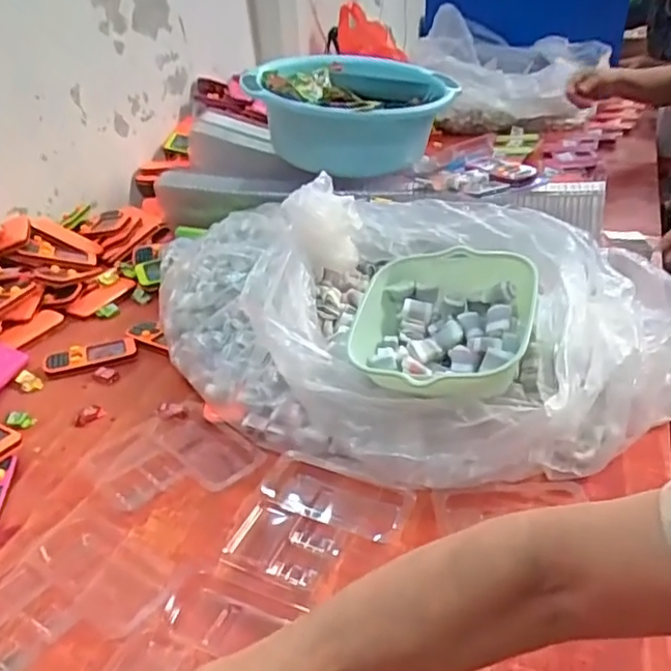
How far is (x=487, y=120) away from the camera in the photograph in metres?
1.65

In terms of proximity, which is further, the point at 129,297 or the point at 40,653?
the point at 129,297

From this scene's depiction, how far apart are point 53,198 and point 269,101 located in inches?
16.08

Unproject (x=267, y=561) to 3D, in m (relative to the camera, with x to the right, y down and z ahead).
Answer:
(-0.051, 0.171, 0.477)

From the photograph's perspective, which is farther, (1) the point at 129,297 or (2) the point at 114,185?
(2) the point at 114,185

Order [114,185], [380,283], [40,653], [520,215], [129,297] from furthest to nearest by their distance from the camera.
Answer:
[114,185]
[129,297]
[520,215]
[380,283]
[40,653]

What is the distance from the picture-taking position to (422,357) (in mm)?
587

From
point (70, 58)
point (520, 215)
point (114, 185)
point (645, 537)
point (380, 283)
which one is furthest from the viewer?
point (114, 185)

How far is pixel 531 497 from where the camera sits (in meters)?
0.54

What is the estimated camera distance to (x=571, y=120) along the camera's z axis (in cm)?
168.0

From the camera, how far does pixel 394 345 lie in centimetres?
60.1

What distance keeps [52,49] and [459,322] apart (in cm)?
80.8

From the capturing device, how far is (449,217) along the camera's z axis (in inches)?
28.05

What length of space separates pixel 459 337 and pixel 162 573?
0.33m

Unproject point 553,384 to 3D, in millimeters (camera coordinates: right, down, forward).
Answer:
(195, 44, 563)

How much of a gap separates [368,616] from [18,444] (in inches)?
16.95

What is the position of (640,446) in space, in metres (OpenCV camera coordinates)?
(0.281, 0.102, 0.579)

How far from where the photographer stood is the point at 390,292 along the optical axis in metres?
0.64

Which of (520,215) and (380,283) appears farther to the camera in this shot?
(520,215)

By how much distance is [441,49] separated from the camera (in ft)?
7.01

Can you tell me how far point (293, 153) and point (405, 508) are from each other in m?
0.60

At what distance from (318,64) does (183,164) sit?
338mm

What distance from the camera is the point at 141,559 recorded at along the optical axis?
1.624 ft
